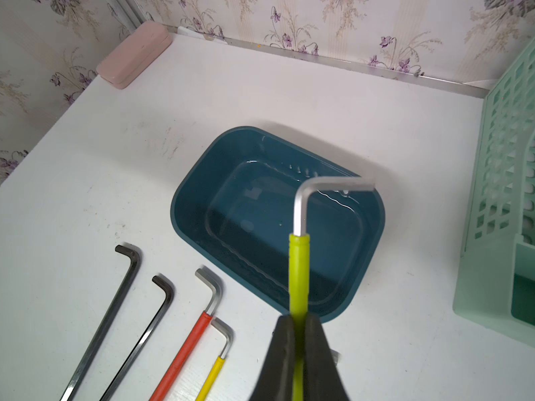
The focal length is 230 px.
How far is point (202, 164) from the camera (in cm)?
31.2
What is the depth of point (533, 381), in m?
0.23
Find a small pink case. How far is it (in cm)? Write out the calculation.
Pixel: (147, 42)
Opposite edges: (107, 80), (163, 26)
Apparent size = sqrt((163 - 107)^2 + (80 - 26)^2) = 78 px
Real size ≈ 16.7 cm
Distance = focal length * real size / apparent size = 230 * 16.7 / 78 = 49.2 cm
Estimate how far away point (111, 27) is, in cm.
56.7
